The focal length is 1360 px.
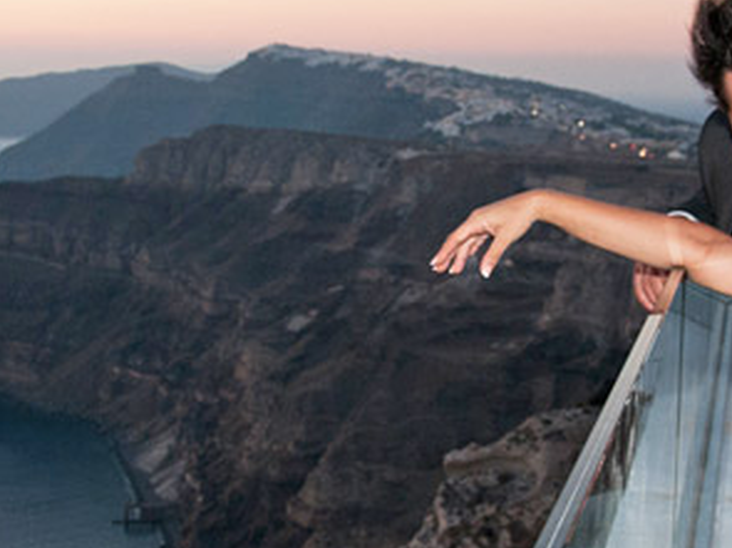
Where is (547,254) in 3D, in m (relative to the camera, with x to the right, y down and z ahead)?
(6.25, -0.69, 47.35)

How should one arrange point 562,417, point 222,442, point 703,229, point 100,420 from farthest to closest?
1. point 100,420
2. point 222,442
3. point 562,417
4. point 703,229

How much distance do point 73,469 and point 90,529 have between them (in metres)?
7.05

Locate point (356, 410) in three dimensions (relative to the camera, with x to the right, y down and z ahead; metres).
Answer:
(-0.35, 4.56, 45.61)

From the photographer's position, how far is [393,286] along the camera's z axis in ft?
181

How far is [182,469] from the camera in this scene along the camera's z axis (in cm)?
5633

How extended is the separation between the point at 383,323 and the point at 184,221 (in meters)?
28.8

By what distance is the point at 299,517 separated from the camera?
1666 inches

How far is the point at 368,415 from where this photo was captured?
4428 cm

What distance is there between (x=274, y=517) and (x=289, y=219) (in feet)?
84.4

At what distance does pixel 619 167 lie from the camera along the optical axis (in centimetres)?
5514

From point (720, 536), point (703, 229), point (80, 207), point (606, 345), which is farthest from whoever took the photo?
point (80, 207)

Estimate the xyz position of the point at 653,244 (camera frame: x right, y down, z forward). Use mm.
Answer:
(370, -39, 1765)

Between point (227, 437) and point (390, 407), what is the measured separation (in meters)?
10.9

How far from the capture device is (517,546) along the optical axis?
10.2 metres

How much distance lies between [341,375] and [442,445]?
306 inches

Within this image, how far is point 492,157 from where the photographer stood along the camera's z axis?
5921 cm

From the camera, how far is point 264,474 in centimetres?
4786

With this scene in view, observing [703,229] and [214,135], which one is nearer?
[703,229]

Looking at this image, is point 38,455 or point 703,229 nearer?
point 703,229

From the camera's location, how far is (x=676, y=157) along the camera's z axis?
60.5 meters

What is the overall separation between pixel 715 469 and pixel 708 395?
0.78 ft

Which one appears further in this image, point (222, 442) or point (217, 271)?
point (217, 271)
